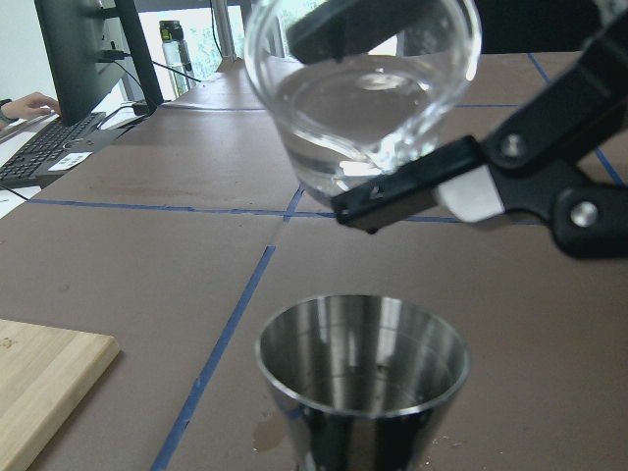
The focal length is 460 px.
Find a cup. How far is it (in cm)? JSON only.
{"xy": [358, 78], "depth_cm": 12.1}
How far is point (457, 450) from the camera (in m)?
0.297
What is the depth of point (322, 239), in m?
0.517
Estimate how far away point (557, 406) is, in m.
0.317
